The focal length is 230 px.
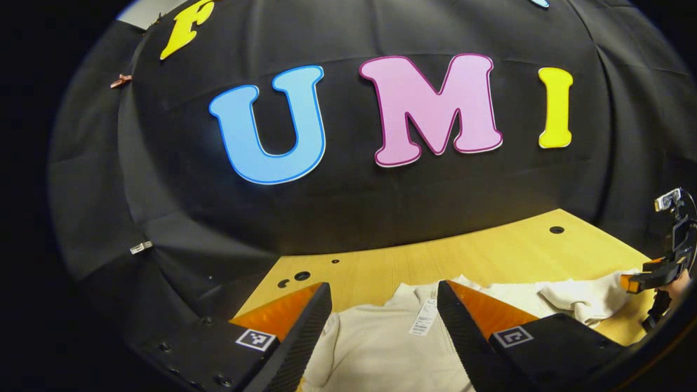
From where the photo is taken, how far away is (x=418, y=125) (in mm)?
501

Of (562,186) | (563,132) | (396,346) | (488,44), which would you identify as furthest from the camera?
(562,186)

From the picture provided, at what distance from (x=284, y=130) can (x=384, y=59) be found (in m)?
0.319

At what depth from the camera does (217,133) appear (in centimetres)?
54.3

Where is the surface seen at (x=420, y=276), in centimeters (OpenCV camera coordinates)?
(18.4, 24.9, 54.5)

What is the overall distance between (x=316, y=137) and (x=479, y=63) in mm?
490

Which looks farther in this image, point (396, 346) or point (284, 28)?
point (284, 28)

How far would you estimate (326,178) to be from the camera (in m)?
0.591

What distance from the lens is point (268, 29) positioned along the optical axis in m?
0.426

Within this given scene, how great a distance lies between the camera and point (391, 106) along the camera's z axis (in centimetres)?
49.0

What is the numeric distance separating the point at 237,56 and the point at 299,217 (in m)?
0.576

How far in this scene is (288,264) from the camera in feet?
2.487

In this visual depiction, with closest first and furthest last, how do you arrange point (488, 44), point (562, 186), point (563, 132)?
1. point (488, 44)
2. point (563, 132)
3. point (562, 186)

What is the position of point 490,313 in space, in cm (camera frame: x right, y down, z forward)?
(6.9, 7.0, 8.3)

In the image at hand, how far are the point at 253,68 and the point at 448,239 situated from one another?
0.829m

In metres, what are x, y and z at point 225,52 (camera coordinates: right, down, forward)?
(-0.381, -0.455, 0.448)

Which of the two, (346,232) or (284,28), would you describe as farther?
(346,232)

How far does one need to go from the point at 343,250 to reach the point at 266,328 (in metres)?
0.674

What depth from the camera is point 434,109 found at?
0.480m

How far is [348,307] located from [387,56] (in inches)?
27.85

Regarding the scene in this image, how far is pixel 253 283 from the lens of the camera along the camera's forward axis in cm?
77.4

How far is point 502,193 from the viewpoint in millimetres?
565

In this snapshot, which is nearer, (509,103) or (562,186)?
(509,103)
